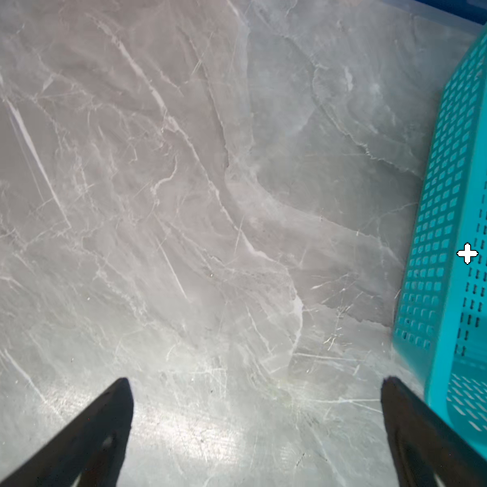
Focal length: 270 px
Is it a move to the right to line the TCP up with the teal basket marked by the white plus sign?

yes

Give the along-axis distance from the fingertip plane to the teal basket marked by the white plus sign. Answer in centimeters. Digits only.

9.2

